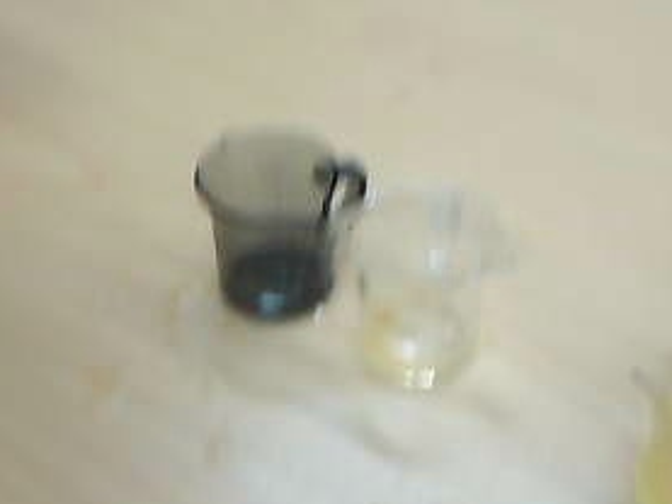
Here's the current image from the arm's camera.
- the spot at pixel (246, 473) camera range: 0.42 m
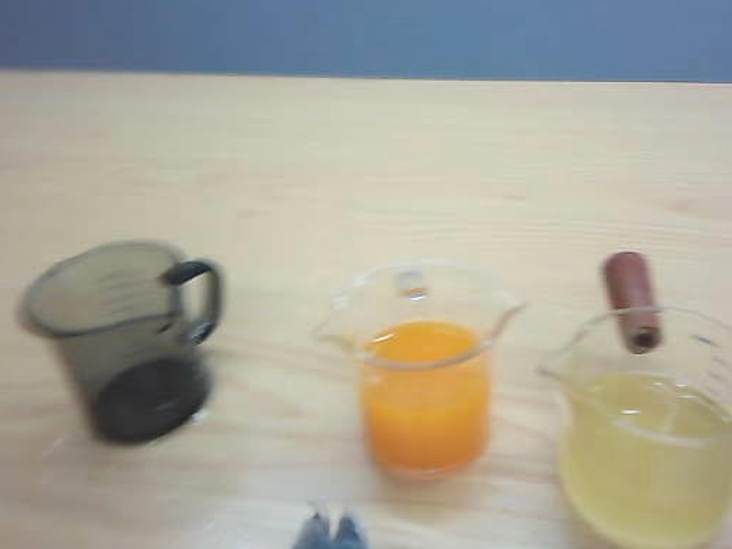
- the spot at pixel (134, 332) camera range: 0.24 m
